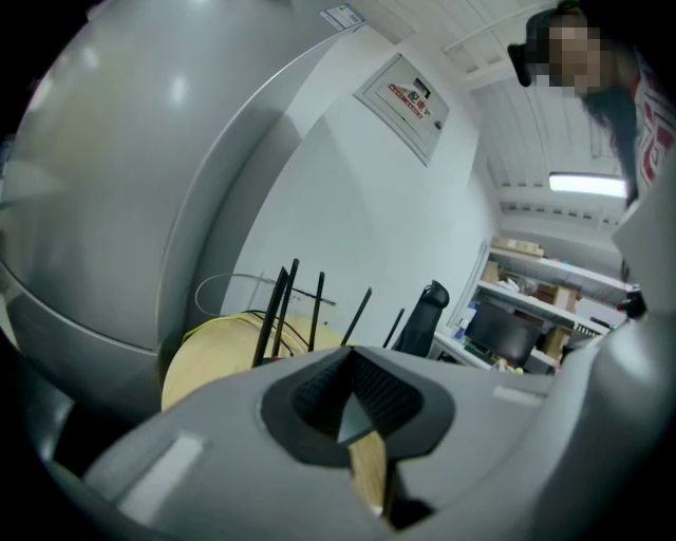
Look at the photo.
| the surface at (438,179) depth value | 27.0 inches |
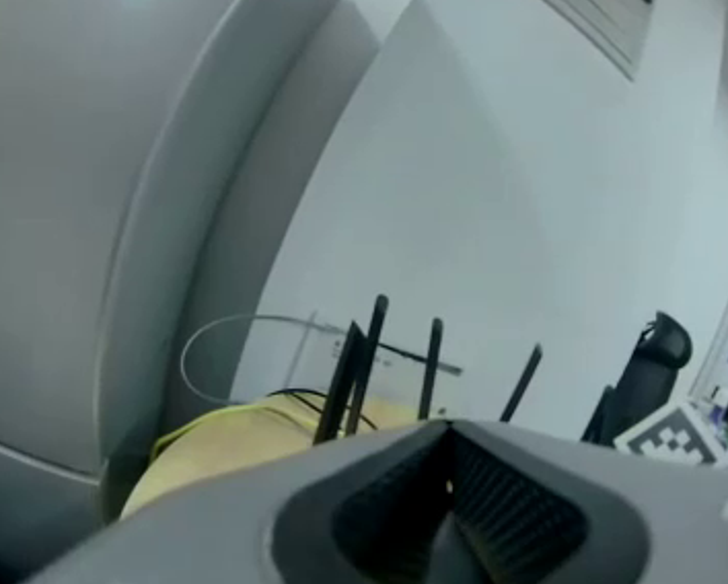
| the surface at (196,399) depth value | 28.0 inches |
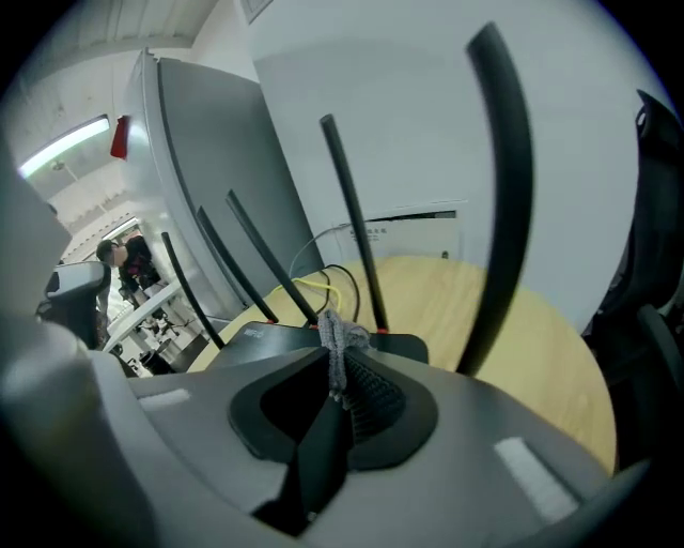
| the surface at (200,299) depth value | 15.5 inches |
